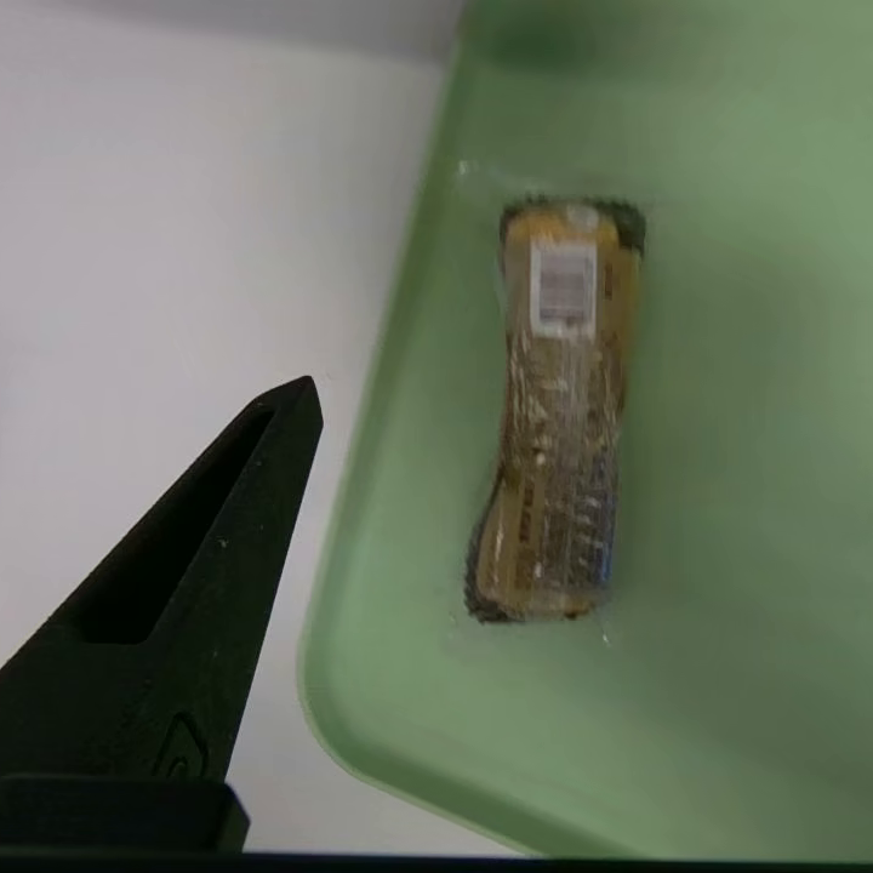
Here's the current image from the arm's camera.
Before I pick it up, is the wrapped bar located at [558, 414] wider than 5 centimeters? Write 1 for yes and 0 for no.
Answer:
0
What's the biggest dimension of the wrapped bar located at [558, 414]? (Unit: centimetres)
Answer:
11.5 centimeters
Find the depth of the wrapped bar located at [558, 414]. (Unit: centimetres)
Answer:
20.3 centimeters
